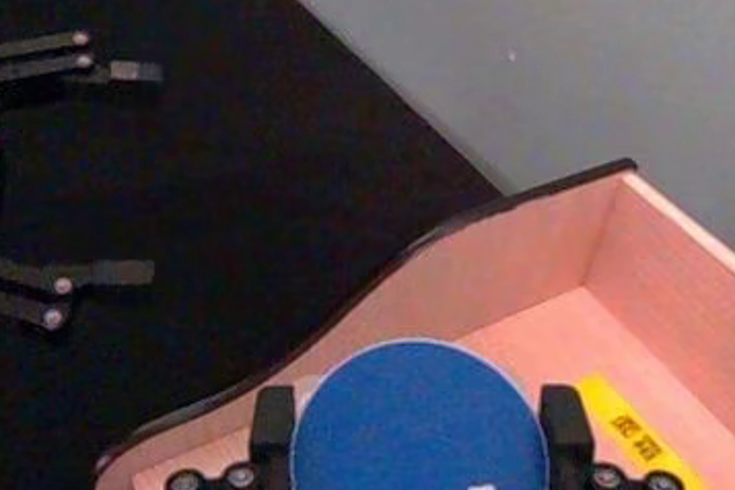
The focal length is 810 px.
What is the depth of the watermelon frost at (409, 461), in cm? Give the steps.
Physical span ≈ 4.7 cm
Opposite edges: (293, 461), (546, 461)
Span in the image = 546 − 293 = 253 px
Distance = focal length × physical span / span in the image = 810 × 4.7 / 253 = 15.0 cm
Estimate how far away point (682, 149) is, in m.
0.368
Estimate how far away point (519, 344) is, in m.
0.279
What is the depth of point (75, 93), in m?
0.290
